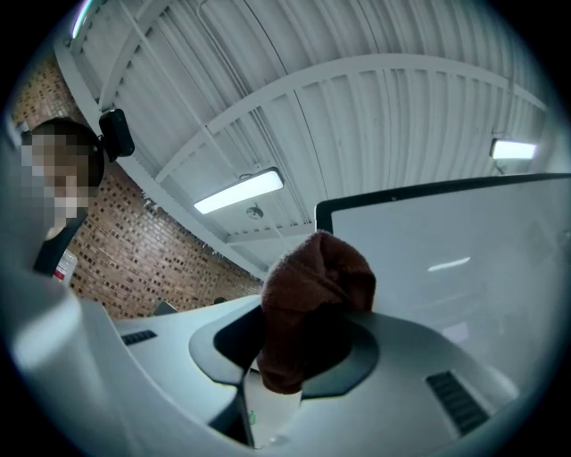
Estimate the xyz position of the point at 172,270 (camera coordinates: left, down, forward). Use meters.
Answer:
(1.548, 0.614, 1.516)

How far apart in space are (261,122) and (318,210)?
1.23 m

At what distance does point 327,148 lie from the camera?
1.10 metres

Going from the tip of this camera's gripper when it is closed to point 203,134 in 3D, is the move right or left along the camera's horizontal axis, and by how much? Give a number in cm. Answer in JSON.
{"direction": "left", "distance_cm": 74.8}

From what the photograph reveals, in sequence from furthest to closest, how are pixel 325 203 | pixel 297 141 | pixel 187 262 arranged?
pixel 187 262
pixel 297 141
pixel 325 203

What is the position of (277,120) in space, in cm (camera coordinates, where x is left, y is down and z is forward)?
(6.2, -89.2, 97.4)

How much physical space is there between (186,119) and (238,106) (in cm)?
65.1

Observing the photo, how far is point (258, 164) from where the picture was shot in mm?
1330

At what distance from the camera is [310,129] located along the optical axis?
3.277ft

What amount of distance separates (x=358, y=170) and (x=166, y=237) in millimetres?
2487

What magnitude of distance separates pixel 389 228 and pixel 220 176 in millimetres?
1750

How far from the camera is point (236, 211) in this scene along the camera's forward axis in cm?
200.6

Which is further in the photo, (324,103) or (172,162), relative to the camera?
(172,162)

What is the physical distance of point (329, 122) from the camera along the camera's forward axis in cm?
92.2

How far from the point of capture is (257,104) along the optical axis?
853 millimetres

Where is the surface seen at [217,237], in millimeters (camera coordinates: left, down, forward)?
(1236, 207, 2343)

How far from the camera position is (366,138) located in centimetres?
95.5

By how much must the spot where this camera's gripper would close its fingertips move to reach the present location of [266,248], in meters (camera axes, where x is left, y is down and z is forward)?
(0.361, 0.393, 2.608)

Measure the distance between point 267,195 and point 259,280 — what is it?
243.4 cm

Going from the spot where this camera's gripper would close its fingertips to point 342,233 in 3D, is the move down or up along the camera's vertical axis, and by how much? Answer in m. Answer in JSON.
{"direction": "up", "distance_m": 0.046}

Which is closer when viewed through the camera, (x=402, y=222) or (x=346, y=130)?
(x=402, y=222)

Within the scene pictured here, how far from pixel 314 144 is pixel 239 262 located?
2.56m

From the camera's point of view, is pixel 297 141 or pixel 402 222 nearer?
pixel 402 222

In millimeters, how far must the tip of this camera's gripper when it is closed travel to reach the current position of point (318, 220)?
96

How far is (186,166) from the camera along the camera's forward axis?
55.74 inches

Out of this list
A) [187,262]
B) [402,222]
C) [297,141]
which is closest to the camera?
[402,222]

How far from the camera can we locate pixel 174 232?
64.24 inches
